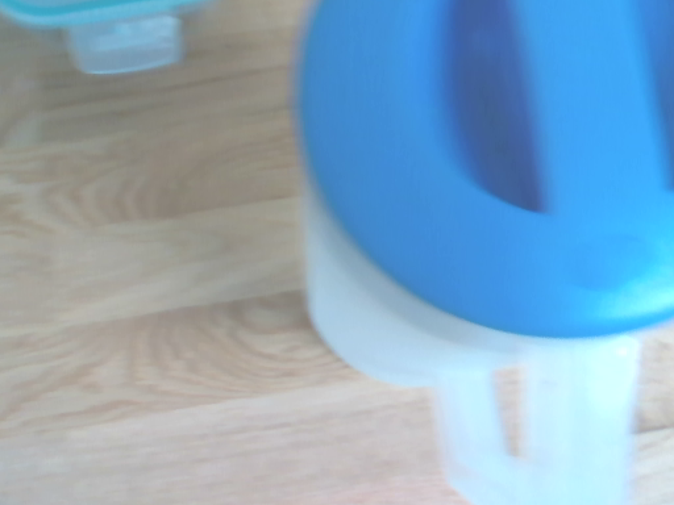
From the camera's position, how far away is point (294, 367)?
409mm

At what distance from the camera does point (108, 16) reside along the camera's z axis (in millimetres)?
375

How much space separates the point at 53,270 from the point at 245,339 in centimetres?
10.6

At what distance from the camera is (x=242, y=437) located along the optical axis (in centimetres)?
40.1

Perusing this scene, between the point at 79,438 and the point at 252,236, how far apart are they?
13.2 cm

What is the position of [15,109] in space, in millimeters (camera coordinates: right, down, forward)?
(-174, -77, 429)

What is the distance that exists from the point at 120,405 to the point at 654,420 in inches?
10.67

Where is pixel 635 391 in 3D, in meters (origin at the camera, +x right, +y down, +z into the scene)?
(0.147, 0.069, 0.403)

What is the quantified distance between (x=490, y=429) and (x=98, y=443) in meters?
0.20

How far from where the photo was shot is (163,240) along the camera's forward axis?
1.374ft

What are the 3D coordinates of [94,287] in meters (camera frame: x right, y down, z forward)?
(-0.125, 0.018, 0.411)

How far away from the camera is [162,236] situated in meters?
0.42

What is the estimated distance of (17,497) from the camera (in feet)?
1.27

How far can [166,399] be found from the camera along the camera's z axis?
0.40m

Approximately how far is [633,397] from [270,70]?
0.846ft

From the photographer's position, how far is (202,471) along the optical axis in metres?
0.40

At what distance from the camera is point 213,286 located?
415 mm

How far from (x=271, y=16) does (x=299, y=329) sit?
0.586 feet
